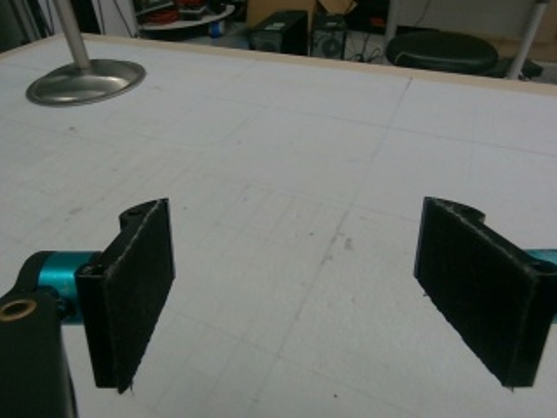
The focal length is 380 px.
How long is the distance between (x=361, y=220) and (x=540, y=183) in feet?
0.463

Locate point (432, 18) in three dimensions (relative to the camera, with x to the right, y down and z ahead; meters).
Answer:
(0.701, -0.871, 1.760)

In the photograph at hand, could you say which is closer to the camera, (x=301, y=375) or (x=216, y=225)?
(x=301, y=375)

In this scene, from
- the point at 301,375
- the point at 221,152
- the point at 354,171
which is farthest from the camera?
the point at 221,152

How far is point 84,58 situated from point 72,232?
11.80 inches

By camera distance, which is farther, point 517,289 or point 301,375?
point 301,375

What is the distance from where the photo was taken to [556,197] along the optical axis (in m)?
0.275

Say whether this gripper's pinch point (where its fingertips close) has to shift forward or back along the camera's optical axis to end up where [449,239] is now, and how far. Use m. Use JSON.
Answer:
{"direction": "back", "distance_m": 0.021}

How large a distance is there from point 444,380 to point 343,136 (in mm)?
225

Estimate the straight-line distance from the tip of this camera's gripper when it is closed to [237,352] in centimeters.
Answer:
10.0

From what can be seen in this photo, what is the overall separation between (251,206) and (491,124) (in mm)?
243

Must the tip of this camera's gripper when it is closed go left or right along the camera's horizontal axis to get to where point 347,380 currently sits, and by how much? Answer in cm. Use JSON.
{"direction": "right", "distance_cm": 2.9}

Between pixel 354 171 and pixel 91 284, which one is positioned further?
pixel 354 171

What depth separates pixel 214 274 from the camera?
0.737 feet

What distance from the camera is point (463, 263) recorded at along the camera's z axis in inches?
3.42

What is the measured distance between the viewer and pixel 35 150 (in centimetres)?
34.2

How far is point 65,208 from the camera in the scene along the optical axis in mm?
275

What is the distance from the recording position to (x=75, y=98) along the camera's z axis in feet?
1.386

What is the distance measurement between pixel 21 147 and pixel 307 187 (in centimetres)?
27.8

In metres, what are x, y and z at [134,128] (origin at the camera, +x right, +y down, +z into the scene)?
(-0.144, -0.081, 0.371)

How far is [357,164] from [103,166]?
0.215 metres

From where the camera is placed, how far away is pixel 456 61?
3.492 feet

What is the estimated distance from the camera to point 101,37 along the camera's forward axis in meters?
0.634

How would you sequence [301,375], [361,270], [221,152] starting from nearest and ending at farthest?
[301,375] → [361,270] → [221,152]

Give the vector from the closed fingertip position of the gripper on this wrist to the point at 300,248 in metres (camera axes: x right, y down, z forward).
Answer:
(0.011, 0.018, 0.128)

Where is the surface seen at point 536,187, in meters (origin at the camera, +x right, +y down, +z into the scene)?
(0.188, -0.016, 0.285)

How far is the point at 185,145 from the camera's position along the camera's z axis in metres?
0.342
